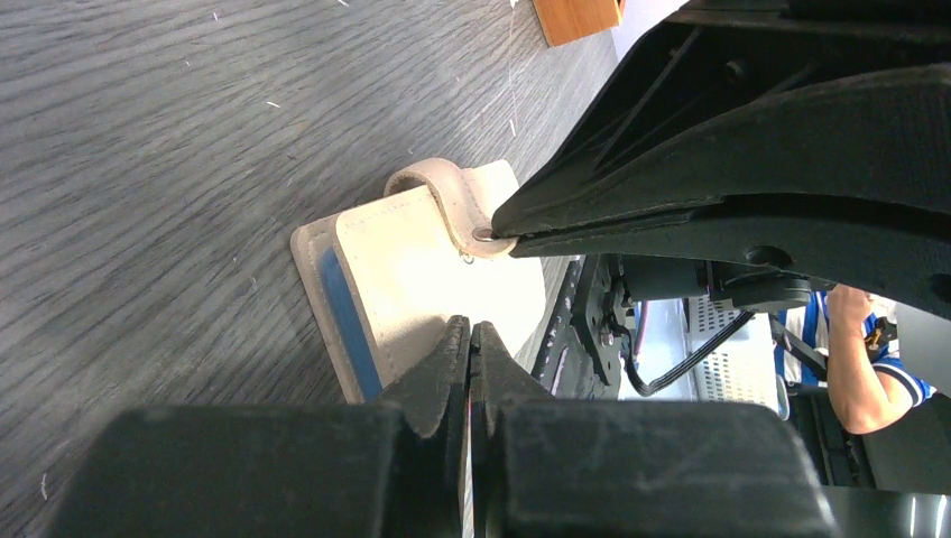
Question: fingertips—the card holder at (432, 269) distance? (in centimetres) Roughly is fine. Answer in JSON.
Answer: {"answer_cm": 2}

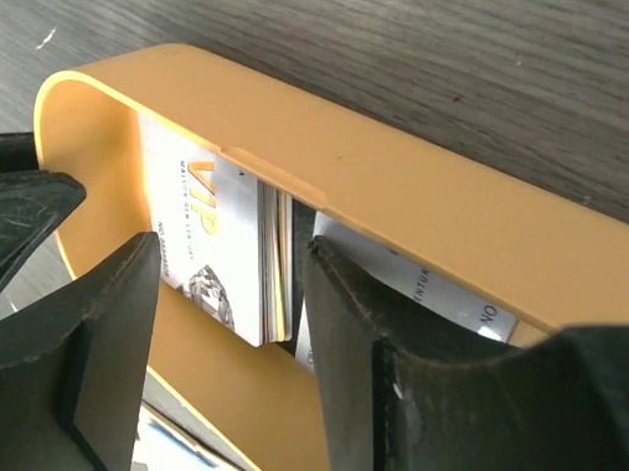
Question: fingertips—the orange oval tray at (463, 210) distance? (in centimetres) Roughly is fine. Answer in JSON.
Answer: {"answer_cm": 7}

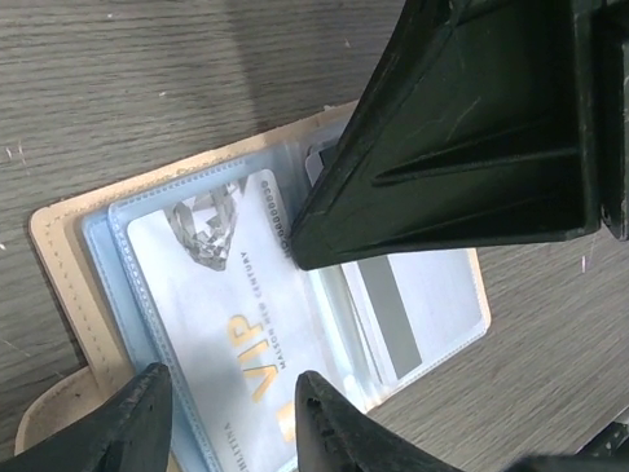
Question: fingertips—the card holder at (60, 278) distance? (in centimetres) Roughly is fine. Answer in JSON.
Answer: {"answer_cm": 5}

